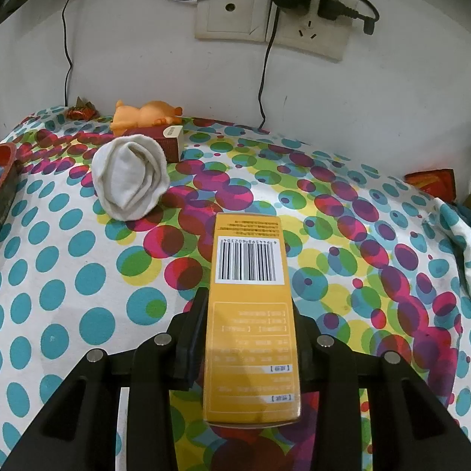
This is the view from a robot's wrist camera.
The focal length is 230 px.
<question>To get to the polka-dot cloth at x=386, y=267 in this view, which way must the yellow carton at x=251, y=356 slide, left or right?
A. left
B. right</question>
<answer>B</answer>
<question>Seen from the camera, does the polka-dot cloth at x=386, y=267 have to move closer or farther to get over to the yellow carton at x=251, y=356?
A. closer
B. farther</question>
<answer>A</answer>
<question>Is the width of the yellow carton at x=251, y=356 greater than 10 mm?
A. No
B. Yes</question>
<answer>B</answer>
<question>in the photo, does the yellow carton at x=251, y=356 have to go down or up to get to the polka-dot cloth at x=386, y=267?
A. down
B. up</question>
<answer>B</answer>
